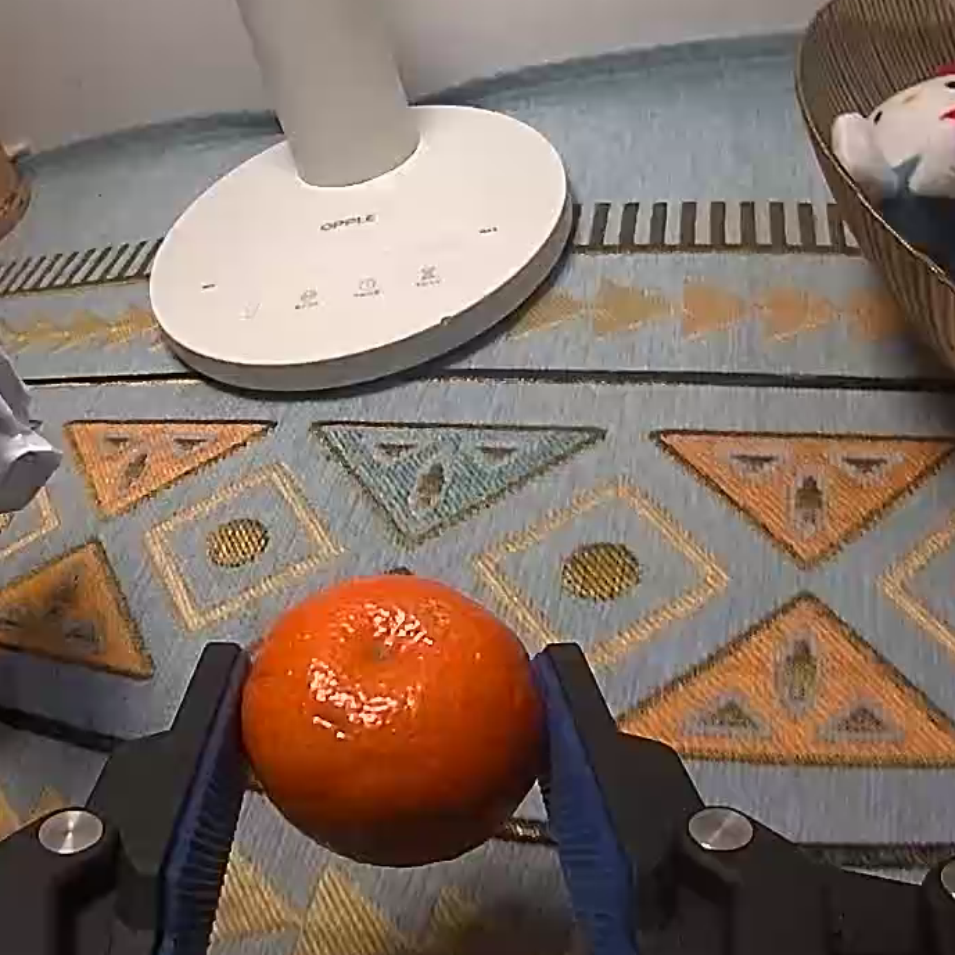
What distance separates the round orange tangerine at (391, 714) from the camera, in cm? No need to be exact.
10 centimetres.

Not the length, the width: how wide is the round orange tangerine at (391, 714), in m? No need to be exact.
0.04 metres.

